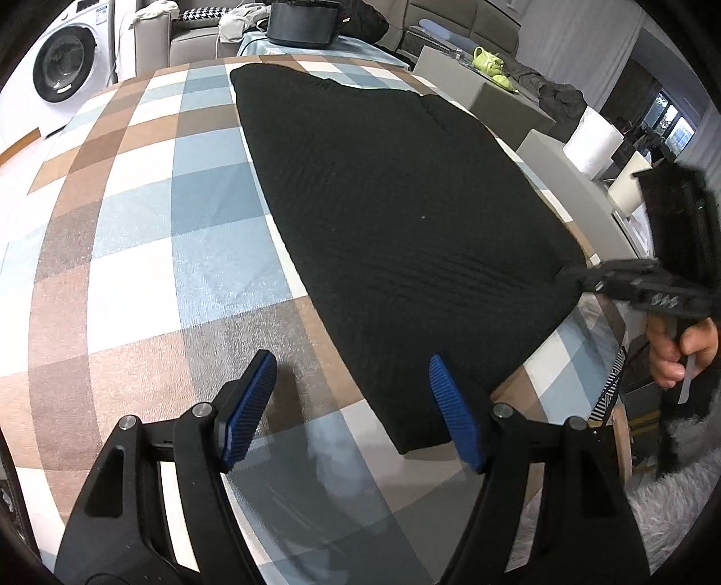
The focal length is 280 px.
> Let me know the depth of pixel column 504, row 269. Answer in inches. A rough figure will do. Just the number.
9
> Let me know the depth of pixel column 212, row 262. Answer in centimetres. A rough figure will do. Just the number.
17
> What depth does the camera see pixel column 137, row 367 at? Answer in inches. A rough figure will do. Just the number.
5
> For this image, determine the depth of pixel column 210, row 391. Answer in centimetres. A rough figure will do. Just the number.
13
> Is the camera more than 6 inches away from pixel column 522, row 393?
yes
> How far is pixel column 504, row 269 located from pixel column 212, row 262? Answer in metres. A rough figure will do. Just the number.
0.24
